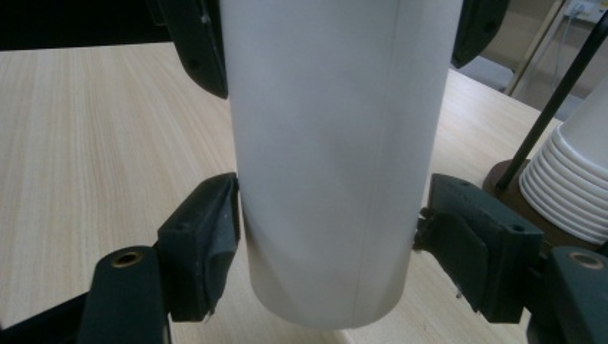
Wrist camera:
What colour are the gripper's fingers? Black or very dark grey
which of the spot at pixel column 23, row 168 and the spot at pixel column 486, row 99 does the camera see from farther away The spot at pixel column 486, row 99.
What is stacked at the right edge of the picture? A stack of cups
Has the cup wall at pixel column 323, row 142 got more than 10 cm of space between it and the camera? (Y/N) N.
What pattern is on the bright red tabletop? The tabletop isn't red; it is pale beige with a wood-grain pattern.
